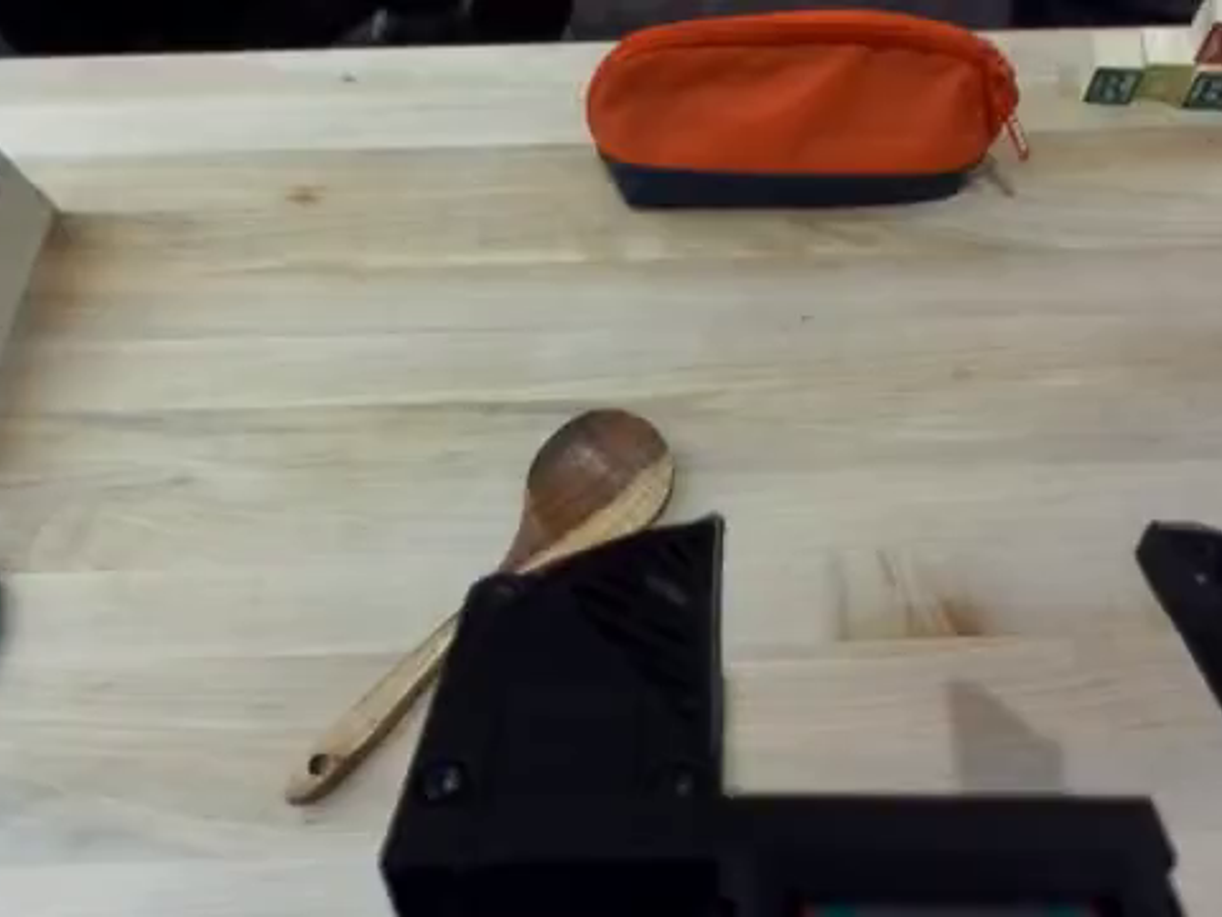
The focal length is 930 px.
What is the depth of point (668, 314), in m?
0.530
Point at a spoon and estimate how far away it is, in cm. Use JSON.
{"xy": [599, 469], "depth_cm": 48.0}
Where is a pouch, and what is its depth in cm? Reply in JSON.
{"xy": [831, 105], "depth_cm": 50.9}
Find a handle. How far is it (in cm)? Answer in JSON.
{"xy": [362, 727], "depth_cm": 43.0}
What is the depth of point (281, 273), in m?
0.546
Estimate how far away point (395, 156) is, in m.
0.580
